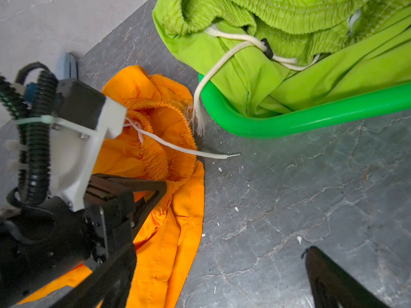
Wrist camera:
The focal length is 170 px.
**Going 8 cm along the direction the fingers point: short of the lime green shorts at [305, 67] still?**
Yes

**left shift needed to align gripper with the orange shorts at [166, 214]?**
Yes

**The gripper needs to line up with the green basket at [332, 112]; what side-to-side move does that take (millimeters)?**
Right: 81 mm

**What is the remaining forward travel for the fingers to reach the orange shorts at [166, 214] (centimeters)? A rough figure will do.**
12 cm

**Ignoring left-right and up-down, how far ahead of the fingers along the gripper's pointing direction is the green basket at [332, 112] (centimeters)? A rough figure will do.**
6 cm

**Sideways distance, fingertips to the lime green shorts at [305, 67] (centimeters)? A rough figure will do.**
Right: 10 cm

